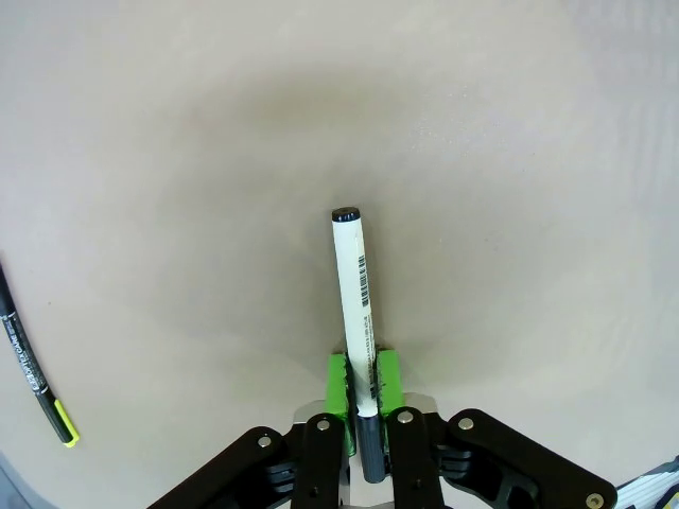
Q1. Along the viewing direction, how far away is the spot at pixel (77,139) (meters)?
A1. 0.127 m.

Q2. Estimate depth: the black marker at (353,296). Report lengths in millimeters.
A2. 136 mm.

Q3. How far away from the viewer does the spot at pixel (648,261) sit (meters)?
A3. 0.135 m.

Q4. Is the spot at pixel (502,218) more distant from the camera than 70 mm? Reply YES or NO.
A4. YES.

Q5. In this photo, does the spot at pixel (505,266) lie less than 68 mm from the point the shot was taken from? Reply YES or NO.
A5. NO.

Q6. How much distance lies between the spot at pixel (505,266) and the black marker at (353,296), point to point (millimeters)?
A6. 60 mm.

